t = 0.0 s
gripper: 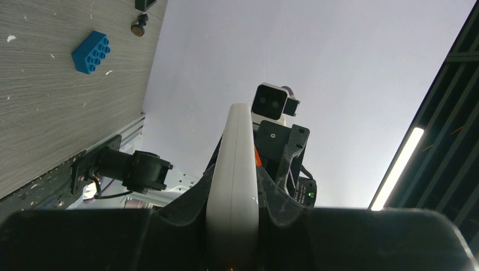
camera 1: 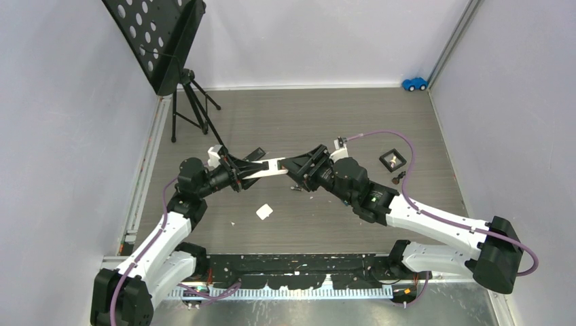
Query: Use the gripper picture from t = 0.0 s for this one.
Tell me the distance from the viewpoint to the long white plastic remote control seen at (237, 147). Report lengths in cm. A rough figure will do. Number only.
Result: 10
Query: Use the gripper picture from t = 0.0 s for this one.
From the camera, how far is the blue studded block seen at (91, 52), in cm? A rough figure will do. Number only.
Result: 36
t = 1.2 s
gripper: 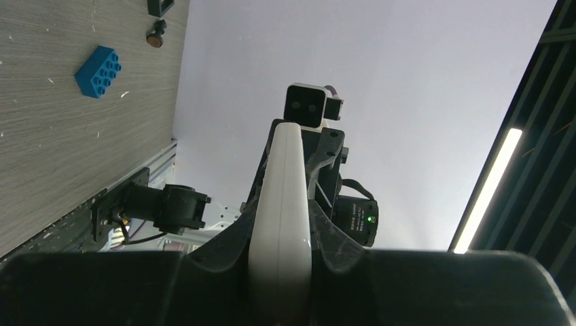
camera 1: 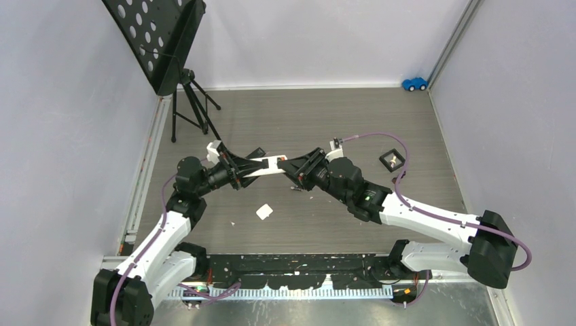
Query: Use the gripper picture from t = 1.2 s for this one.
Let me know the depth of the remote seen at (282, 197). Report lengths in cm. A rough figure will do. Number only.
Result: 9
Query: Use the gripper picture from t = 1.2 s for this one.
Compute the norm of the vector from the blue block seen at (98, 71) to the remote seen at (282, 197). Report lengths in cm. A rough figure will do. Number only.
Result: 38
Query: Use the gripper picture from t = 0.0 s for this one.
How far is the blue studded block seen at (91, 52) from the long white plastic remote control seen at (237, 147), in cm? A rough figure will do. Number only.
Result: 36
